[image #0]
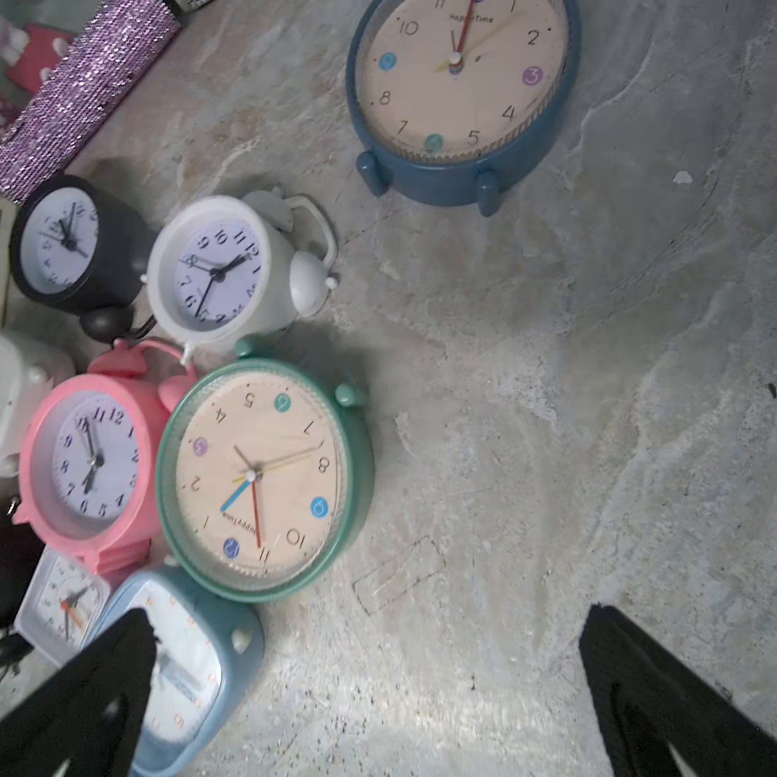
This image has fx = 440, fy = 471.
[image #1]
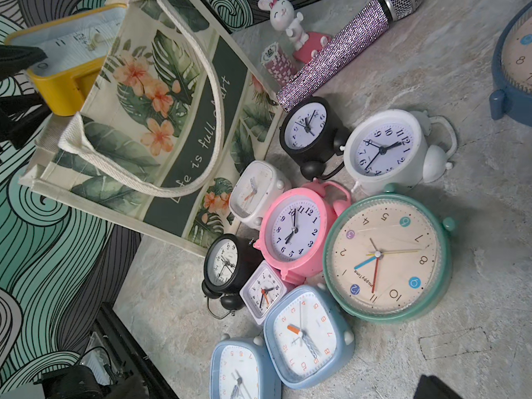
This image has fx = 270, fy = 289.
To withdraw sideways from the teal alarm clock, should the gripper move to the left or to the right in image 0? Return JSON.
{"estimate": "right"}
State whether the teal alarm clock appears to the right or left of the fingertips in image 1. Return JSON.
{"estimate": "right"}
